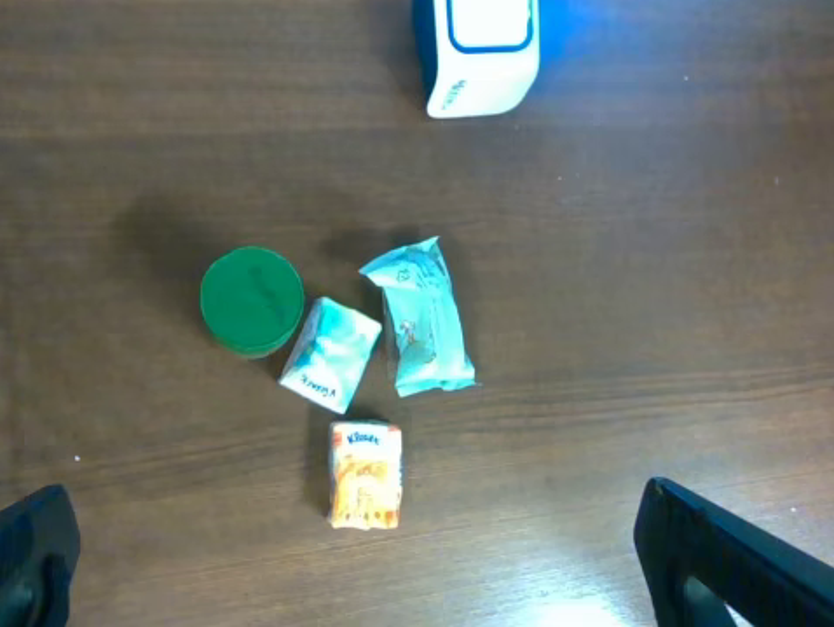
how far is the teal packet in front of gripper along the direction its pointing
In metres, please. About 0.321 m
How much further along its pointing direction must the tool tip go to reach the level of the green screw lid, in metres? About 0.259 m
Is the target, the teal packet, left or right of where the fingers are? Right
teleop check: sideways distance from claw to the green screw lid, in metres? Left by 0.070 m
